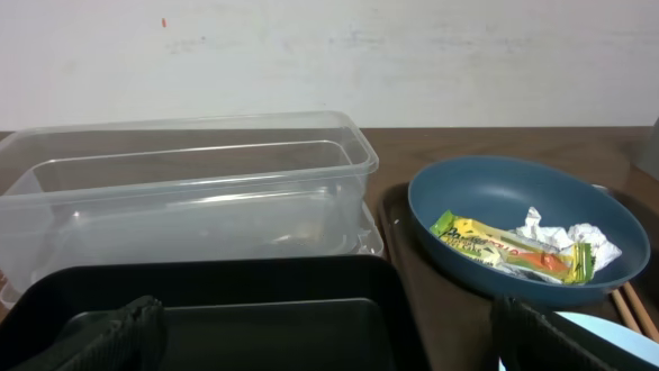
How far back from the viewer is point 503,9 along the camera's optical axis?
0.530 m

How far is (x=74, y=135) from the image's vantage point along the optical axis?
0.353 metres

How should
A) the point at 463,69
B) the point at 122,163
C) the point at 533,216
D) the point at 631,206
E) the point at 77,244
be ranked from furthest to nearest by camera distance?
the point at 463,69
the point at 631,206
the point at 122,163
the point at 533,216
the point at 77,244

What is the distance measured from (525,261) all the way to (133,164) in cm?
38.3

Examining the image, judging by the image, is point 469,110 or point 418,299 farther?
point 469,110

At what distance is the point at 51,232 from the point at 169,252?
0.283ft

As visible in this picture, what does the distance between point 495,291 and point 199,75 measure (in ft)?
1.618

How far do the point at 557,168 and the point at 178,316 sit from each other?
506mm

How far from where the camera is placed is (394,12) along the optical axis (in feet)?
1.723

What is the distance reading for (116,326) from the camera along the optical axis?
0.074 m

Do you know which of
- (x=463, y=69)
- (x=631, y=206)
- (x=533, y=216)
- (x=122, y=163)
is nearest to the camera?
(x=533, y=216)

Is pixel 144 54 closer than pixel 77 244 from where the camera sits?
No

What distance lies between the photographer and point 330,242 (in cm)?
34.0

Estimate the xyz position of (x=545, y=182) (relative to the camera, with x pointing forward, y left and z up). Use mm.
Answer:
(396, -235, 3)

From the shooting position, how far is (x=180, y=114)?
1.915 ft

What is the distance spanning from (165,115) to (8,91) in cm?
23.6

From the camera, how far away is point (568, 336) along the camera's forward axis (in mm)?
69

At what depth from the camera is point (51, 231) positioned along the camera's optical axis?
27.4cm

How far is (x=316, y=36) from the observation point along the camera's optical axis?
536 millimetres

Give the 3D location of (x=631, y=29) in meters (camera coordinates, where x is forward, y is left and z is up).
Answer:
(0.553, -0.459, 0.237)

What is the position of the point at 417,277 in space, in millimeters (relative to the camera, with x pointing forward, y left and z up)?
(329, -79, -82)

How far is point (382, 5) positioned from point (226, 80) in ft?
0.843

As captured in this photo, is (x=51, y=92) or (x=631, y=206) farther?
(x=51, y=92)
